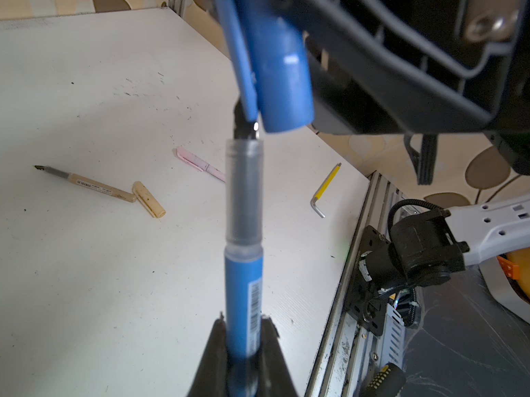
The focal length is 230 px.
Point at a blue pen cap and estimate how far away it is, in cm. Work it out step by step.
Location: (283, 54)
Endpoints: (252, 66), (306, 54)
Apparent size = sqrt((306 - 252)**2 + (66 - 54)**2) = 55 px
Actual size ~ 1.2 cm
Depth = focal length * actual size / apparent size = 230 * 1.2 / 55 = 5.0 cm
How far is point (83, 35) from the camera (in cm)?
44.5
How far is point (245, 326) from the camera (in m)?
0.069
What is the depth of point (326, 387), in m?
0.295
